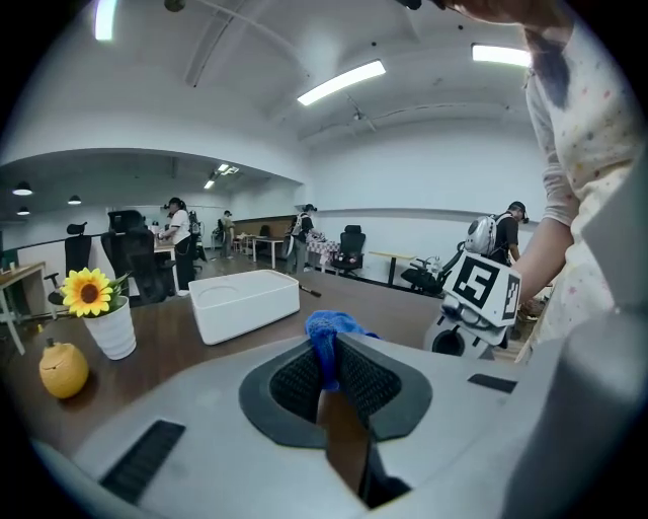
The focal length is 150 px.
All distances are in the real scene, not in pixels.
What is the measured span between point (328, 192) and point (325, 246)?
48.39 inches

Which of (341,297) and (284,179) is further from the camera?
(284,179)

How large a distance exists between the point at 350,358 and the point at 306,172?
384.4 cm

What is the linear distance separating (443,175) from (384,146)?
1.155 m

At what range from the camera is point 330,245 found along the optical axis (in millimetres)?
2955

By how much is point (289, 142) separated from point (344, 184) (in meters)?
1.537

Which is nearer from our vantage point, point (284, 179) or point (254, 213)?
point (284, 179)

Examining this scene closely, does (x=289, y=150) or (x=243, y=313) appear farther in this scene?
(x=289, y=150)

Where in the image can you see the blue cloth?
(326,335)

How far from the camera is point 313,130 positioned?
268.0 centimetres

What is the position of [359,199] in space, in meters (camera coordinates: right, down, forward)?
(0.617, -1.143, 2.749)

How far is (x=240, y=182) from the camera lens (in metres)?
4.913

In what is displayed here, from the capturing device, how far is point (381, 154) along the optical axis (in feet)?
7.684

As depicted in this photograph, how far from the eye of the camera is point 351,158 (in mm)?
2670

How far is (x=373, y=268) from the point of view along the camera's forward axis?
274.0 cm

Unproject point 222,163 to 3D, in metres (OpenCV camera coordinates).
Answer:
(-1.805, -1.650, 2.069)

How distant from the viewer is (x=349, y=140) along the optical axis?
260.9 cm

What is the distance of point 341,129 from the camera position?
2442mm
